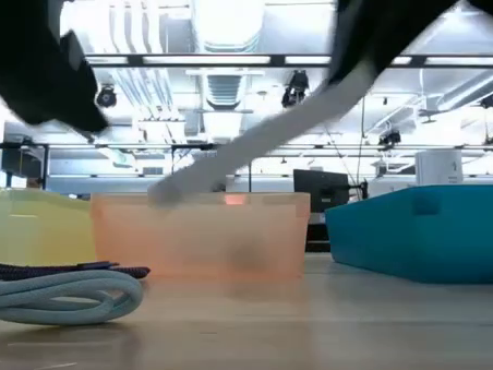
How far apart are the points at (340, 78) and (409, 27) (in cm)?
3.6
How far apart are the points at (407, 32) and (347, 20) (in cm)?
2.8
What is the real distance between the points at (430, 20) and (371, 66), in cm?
3.0
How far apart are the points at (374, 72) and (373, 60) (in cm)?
0.6
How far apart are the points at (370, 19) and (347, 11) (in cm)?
1.6
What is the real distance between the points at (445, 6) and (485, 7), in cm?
7.6
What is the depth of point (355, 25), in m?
0.167
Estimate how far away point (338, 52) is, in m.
0.182
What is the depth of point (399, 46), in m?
0.171
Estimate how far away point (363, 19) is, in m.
0.163
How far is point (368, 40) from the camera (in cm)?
16.9
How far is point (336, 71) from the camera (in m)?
0.184
